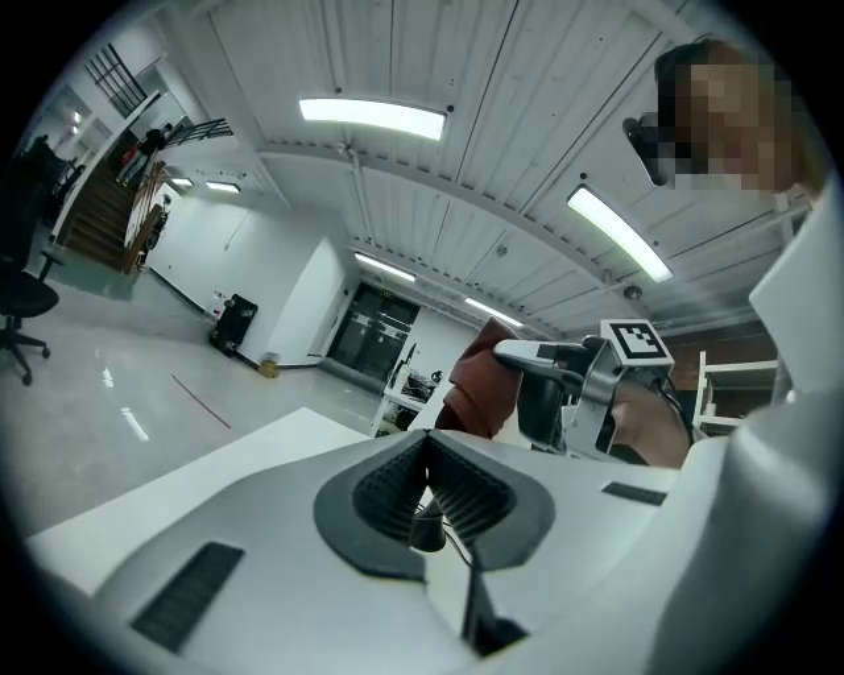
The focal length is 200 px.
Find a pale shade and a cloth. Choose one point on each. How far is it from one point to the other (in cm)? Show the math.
Pale shade: pixel (584, 202), depth ≈ 102.0 cm
Cloth: pixel (479, 404), depth ≈ 21.8 cm
Offset across the image ≈ 149.1 cm
Depth offset = 102.0 - 21.8 = 80.2 cm
Straight-line distance = √(offset across the image² + depth offset²) = √(149.1² + 80.2²) = 169.3 cm
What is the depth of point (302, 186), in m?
2.43
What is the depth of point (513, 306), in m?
3.82
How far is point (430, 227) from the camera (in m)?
2.65
